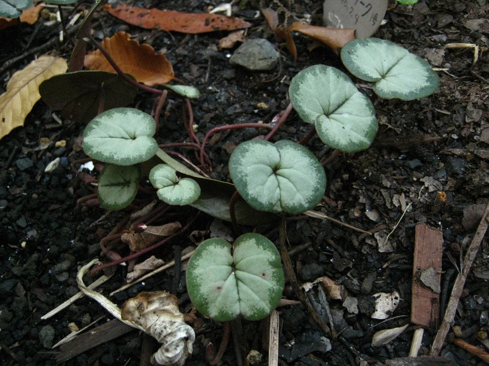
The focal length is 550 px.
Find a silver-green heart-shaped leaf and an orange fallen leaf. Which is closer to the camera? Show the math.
Silver-green heart-shaped leaf: at (235, 278), depth ≈ 16.9 cm
Orange fallen leaf: at (175, 20), depth ≈ 24.8 cm
Compare the depths: 16.9 < 24.8
Answer: silver-green heart-shaped leaf
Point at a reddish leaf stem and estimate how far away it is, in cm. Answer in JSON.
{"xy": [144, 249], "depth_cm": 19.2}
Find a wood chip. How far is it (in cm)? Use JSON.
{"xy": [420, 268], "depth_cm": 18.2}
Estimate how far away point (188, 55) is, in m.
0.24
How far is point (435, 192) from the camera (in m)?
0.19
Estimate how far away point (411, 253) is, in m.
0.19
